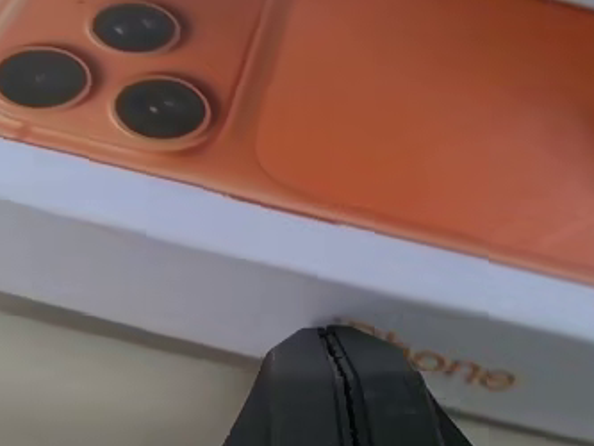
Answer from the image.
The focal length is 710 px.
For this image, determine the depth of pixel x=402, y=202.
About 9.9 centimetres from the camera.
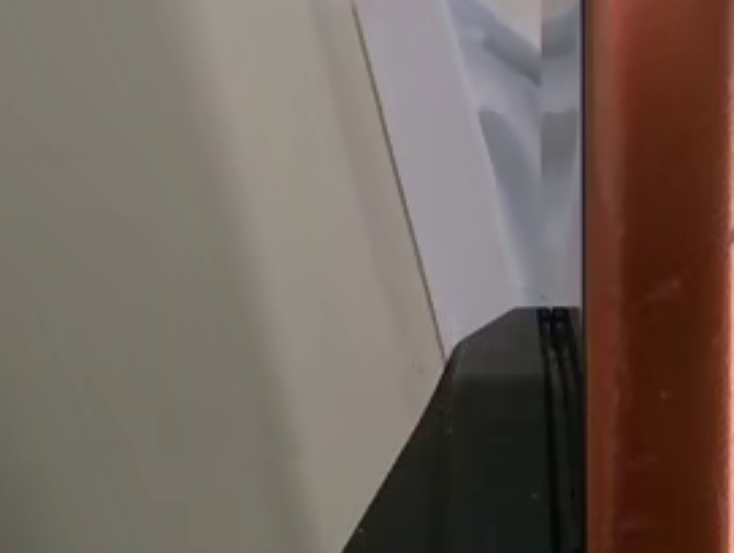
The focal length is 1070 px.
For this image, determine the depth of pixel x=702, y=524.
About 5.9 centimetres from the camera.
